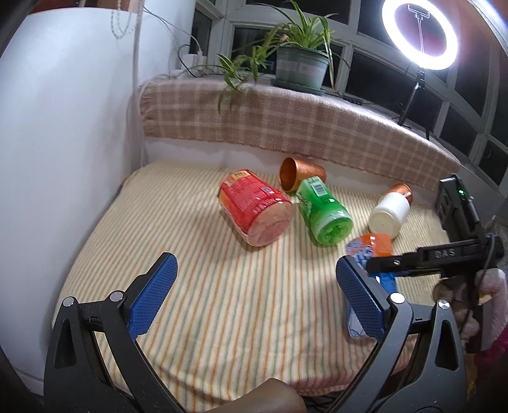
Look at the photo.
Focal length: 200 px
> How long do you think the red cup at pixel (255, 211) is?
0.124 m
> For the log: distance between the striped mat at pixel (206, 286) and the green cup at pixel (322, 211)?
0.201 m
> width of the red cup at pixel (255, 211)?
0.075 m
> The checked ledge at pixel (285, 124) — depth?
0.389 m
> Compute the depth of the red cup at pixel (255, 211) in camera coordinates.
0.247 m
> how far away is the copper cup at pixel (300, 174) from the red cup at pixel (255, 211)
0.166 m
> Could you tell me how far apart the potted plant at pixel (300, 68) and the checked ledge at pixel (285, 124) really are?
0.168 m
